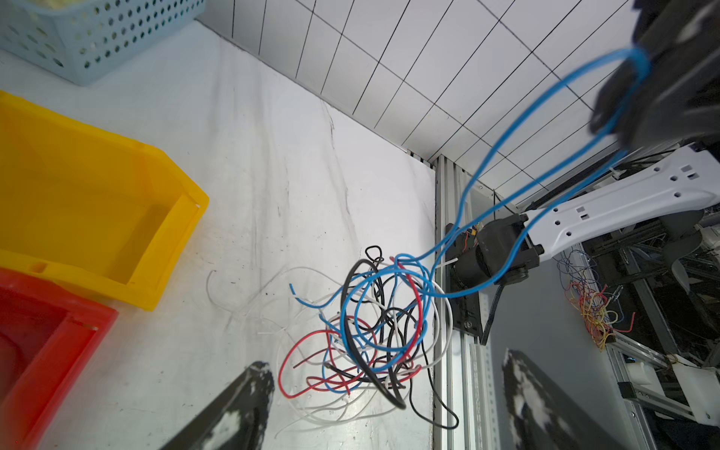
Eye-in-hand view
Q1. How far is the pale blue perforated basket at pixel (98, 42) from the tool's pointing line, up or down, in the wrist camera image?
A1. Nudge it 5.1 inches up.

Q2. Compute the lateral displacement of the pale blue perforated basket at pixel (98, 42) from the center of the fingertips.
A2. 11.9 inches left, approximately.

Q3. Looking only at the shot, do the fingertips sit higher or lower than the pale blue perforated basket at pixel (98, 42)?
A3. The fingertips are lower in the shot.

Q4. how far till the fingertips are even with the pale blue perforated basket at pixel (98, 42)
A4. About 10.8 inches.

